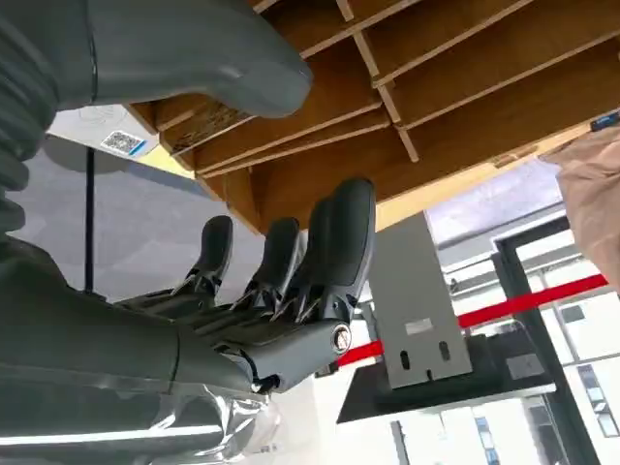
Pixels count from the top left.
distance point <396, 48> and point <561, 69>
Use mm.
Answer: 82
How far from the camera would you say point <465, 67> is? Use mm.
Answer: 188
distance from camera to point <227, 172>? Use mm.
Answer: 237
Which one is closer up, point <561, 69> or point <418, 409>?
Answer: point <561, 69>
Give the depth of point <159, 108> relative to the camera. Use mm.
Answer: 196
